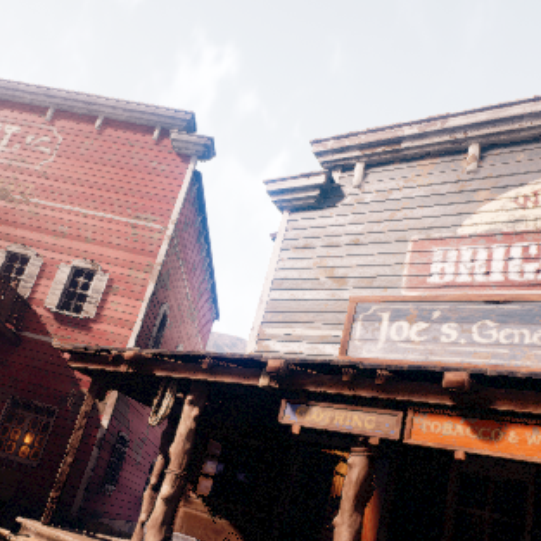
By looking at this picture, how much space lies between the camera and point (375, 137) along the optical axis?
10451 mm

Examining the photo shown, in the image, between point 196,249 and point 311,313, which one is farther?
point 196,249

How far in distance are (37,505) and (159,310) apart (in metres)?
6.26

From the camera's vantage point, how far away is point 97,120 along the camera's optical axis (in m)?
17.3

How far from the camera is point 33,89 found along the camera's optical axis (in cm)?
1747

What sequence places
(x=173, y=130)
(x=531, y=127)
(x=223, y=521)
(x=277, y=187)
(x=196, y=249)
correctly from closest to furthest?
(x=223, y=521) < (x=531, y=127) < (x=277, y=187) < (x=173, y=130) < (x=196, y=249)

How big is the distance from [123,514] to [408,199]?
1349 cm

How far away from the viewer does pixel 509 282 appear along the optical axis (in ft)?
27.2

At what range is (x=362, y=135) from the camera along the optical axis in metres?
10.6

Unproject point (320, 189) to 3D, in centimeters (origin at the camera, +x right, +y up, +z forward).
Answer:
(86, 147, 1063)

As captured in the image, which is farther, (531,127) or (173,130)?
(173,130)

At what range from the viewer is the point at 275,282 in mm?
10249

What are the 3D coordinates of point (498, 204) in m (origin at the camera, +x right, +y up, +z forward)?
(3.39, 0.95, 9.01)

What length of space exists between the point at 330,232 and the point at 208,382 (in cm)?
409

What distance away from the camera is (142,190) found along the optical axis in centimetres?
1629

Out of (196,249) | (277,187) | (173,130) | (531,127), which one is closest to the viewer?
(531,127)

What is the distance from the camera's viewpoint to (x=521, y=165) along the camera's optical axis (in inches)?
361

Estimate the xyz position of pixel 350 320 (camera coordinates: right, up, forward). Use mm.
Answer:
(913, -625, 6765)

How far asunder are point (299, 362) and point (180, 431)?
6.74ft

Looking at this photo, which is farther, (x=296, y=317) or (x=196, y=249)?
(x=196, y=249)

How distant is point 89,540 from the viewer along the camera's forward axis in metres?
7.49

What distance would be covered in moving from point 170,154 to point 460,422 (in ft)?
43.6

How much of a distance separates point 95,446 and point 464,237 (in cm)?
957
